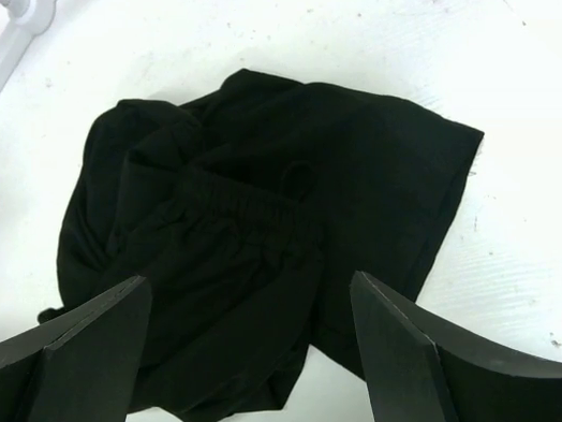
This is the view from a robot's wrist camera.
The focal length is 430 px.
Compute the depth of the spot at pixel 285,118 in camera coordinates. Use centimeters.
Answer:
I'd say 37.2 cm.
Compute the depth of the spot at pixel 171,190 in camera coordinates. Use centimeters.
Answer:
I'd say 33.6 cm.
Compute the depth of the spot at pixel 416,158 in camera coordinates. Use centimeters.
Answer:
I'd say 33.0 cm.
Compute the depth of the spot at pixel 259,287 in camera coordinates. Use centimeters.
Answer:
I'd say 33.9 cm.
